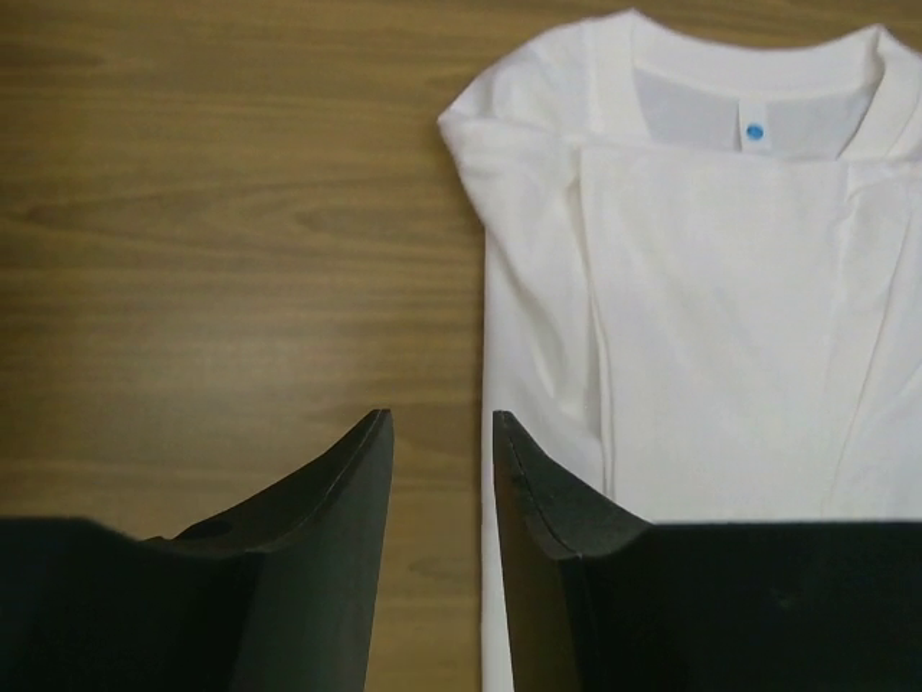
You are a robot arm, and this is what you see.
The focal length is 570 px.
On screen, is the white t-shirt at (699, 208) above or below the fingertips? Above
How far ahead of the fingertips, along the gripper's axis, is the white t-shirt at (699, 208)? Approximately 0.162 m
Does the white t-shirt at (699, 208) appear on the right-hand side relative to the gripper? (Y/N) Y
